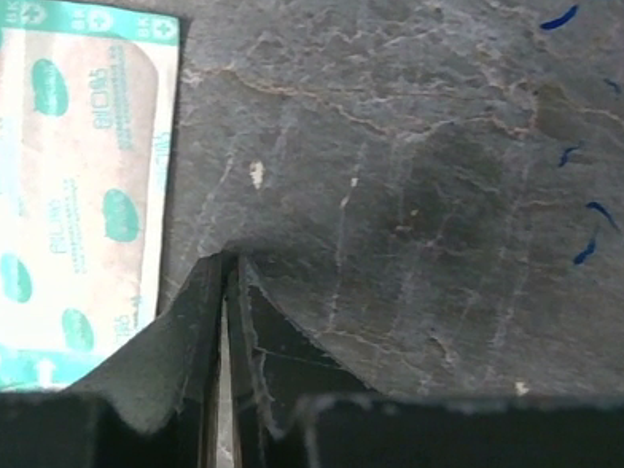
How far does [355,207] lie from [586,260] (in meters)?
0.047

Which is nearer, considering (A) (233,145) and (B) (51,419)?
(B) (51,419)

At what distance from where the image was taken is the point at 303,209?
0.484 ft

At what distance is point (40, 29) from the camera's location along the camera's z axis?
0.135 metres

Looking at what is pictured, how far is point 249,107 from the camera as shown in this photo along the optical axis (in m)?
0.142

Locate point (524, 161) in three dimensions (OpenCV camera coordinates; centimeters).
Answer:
(4.1, -1.5, 14.0)

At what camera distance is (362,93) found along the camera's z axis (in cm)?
13.9

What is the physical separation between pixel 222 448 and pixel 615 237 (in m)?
0.098

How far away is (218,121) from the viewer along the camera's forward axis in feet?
0.472

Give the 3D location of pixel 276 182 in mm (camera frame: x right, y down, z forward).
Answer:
(-8, -11, 146)

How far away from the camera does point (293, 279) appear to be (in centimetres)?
15.2

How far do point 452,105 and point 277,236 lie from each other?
1.77 inches

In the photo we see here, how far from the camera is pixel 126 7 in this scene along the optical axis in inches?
5.45

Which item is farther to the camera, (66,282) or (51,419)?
(66,282)

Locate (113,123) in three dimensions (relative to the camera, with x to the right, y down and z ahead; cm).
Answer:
(-4.2, -2.4, 14.2)

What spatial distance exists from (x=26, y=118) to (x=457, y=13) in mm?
91

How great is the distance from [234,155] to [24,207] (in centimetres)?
4.9

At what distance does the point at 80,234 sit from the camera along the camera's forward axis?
150 millimetres

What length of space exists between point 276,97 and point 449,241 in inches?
1.83

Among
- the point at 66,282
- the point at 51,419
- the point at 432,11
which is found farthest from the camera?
the point at 66,282

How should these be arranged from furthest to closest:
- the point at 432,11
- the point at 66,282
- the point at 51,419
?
the point at 66,282 > the point at 432,11 > the point at 51,419

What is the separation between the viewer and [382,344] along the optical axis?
6.10 inches
